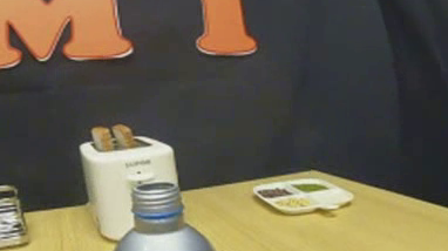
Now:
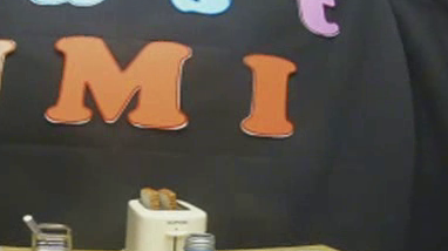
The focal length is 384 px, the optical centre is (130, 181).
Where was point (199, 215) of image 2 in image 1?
[164, 150]
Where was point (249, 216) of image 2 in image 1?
[222, 144]
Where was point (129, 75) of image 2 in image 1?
[56, 7]
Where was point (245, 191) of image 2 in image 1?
[213, 117]
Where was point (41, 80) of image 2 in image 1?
out of view
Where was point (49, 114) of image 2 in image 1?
out of view
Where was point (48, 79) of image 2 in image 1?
out of view
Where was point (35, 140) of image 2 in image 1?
out of view
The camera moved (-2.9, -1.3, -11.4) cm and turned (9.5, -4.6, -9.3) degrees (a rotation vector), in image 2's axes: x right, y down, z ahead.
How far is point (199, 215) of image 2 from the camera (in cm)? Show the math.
Same point in image 1: (164, 150)
Lens distortion: too large to triangulate
Depth by eye: about 63.7 cm
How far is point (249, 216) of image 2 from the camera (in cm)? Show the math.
Same point in image 1: (222, 144)
Lens distortion: too large to triangulate
Depth by eye: about 88.3 cm
